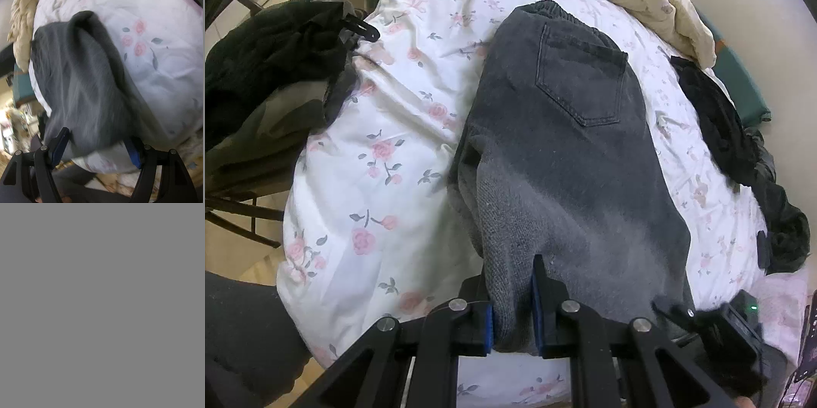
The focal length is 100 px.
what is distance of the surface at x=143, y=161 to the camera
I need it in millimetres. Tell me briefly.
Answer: It's 63 mm away.
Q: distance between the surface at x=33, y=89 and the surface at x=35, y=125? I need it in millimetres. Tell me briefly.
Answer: That's roughly 2255 mm.
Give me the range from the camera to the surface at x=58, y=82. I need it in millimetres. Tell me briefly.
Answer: Roughly 215 mm from the viewpoint.
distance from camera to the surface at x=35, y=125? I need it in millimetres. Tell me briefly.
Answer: Its depth is about 2203 mm.
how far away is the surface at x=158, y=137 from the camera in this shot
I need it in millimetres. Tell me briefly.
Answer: Its depth is about 97 mm.
